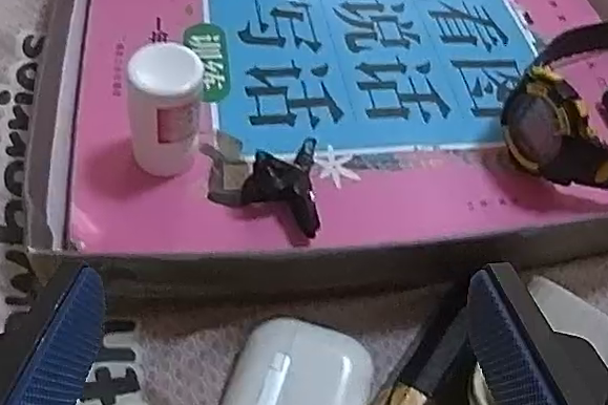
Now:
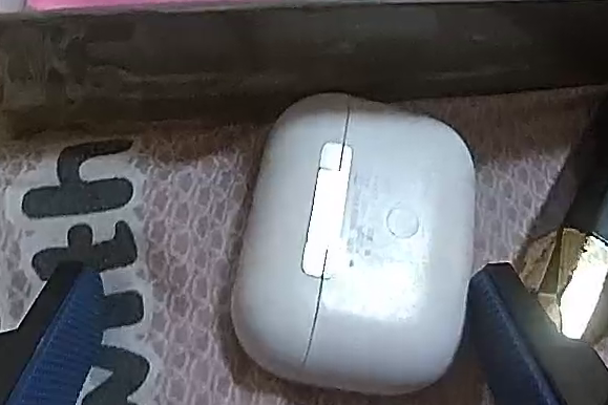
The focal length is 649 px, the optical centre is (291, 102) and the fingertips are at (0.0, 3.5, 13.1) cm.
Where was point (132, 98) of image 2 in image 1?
[137, 296]
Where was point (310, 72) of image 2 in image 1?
[245, 286]
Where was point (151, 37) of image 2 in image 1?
[151, 267]
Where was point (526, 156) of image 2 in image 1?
[390, 333]
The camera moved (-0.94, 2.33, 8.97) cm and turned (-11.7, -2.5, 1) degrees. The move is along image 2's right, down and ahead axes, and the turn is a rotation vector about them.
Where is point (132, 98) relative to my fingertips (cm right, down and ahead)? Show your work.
Same point in image 1: (137, 296)
Lens distortion: too large to triangulate
Depth by eye ~ 12.7 cm
Right of the camera = (x - centre x) * depth / focal length = (132 - 291) * 12.7 / 649 = -3.1 cm
Down from the camera = (y - centre y) * depth / focal length = (98 - 102) * 12.7 / 649 = -0.1 cm
Offset = (right, down, depth) - fingertips = (-3.1, -0.1, 12.7) - (0.0, 3.5, 13.1) = (-3.1, -3.6, -0.4) cm
Would the fingertips close on that exact spot? no
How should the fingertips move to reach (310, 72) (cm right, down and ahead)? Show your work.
Same point in image 1: (245, 286)
Lens distortion: too large to triangulate
Depth by eye ~ 12.8 cm
Right of the camera = (x - centre x) * depth / focal length = (310 - 291) * 12.8 / 649 = 0.4 cm
Down from the camera = (y - centre y) * depth / focal length = (72 - 102) * 12.8 / 649 = -0.6 cm
Offset = (right, down, depth) - fingertips = (0.4, -0.6, 12.8) - (0.0, 3.5, 13.1) = (0.4, -4.1, -0.3) cm
Would the fingertips close on that exact spot? no
